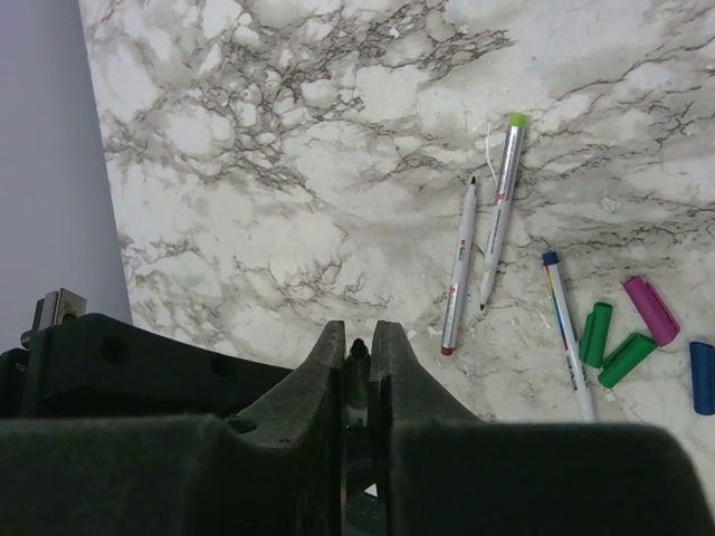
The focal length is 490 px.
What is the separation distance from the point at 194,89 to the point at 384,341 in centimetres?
46.1

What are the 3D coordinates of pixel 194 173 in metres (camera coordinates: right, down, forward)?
(-0.173, -0.101, 0.530)

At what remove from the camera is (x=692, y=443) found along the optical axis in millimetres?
274

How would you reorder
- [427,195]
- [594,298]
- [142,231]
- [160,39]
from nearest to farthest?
[594,298], [427,195], [160,39], [142,231]

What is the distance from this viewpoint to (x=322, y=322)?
17.77 inches

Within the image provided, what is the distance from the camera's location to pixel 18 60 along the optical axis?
0.604 meters

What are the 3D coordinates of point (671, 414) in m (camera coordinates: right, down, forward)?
(0.190, 0.089, 0.278)

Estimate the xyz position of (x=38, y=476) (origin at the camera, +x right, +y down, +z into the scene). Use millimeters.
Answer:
(-21, 14, 33)

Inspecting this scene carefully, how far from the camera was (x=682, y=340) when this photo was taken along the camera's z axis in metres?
0.267

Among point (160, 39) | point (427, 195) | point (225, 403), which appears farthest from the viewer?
point (160, 39)

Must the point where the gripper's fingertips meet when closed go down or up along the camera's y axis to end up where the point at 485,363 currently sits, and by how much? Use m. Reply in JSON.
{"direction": "down", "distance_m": 0.051}

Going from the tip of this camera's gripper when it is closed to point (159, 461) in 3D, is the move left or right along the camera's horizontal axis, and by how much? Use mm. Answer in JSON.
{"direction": "left", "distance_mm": 16}

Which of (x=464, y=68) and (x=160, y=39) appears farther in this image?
(x=160, y=39)

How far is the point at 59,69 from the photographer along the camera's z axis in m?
0.637

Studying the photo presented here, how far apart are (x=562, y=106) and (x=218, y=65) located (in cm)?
33.1

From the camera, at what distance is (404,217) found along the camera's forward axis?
371mm

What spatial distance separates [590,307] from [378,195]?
177 mm

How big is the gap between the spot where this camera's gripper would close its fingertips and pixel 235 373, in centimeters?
4.2

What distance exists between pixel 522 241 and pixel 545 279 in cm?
2.9

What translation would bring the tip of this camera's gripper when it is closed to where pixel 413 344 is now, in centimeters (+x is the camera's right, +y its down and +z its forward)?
(4.3, 4.3, 24.1)

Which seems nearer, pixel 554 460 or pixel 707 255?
pixel 554 460

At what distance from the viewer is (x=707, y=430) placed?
26.7 centimetres

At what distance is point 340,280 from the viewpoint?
42.7cm

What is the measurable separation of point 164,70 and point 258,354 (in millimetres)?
318

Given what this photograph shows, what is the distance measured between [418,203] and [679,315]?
186mm

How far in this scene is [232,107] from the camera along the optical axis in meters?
0.469

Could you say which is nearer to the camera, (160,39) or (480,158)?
(480,158)
